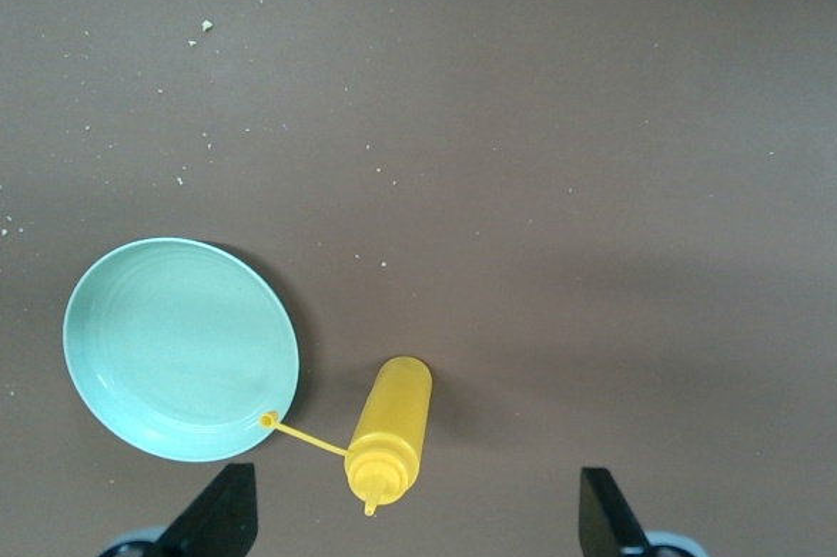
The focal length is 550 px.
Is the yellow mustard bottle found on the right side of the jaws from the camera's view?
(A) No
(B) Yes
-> (A) No
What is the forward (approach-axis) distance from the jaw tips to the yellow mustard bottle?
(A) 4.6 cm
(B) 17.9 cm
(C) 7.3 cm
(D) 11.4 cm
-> (B) 17.9 cm
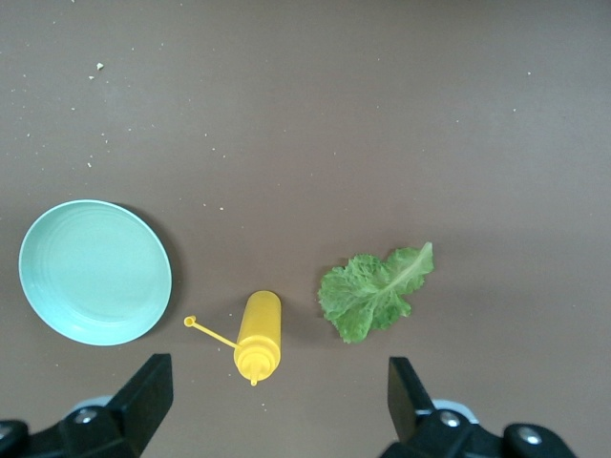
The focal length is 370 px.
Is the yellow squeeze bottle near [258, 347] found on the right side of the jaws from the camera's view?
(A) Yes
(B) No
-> (B) No
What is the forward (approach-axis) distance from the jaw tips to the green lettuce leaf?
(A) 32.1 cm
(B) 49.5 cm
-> (A) 32.1 cm
